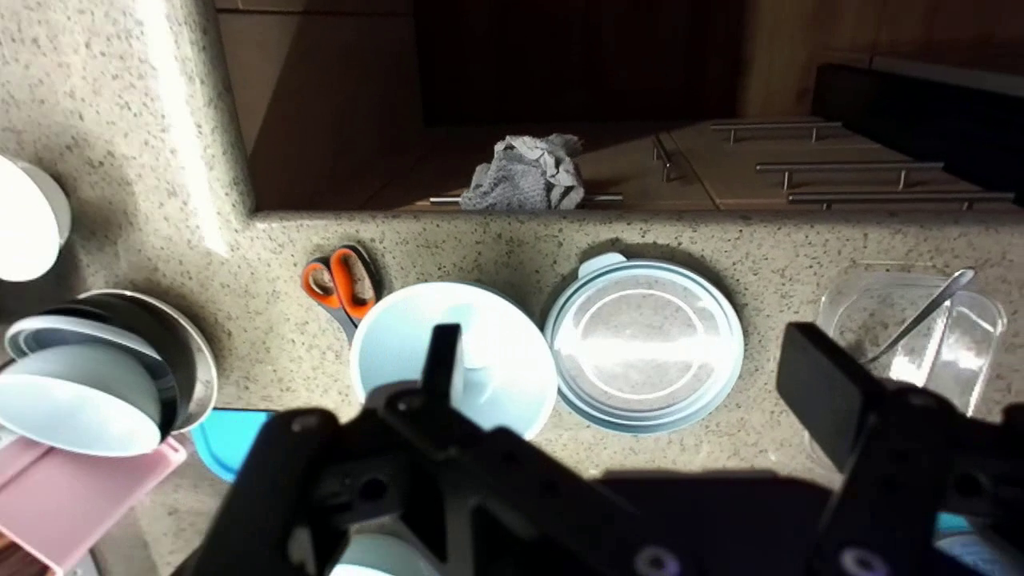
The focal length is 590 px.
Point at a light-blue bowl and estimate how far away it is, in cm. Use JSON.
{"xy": [488, 361], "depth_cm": 57.9}
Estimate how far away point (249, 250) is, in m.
0.574
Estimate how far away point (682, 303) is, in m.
0.536
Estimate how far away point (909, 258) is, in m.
0.498
